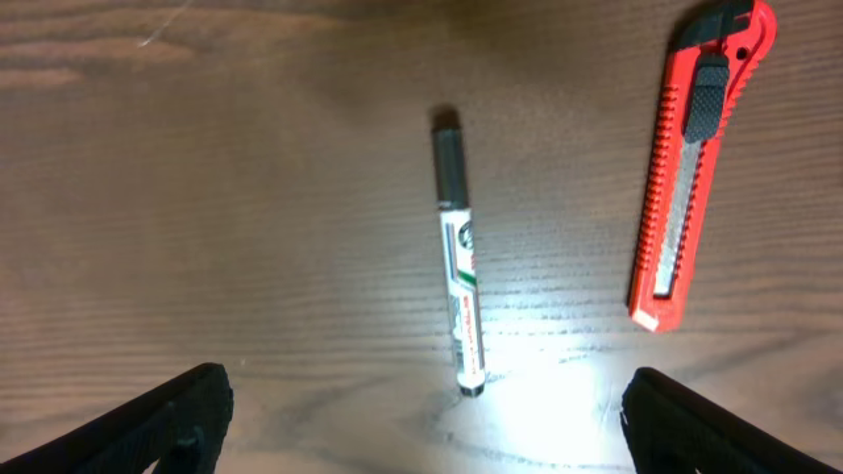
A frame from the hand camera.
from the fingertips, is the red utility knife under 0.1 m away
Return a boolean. false
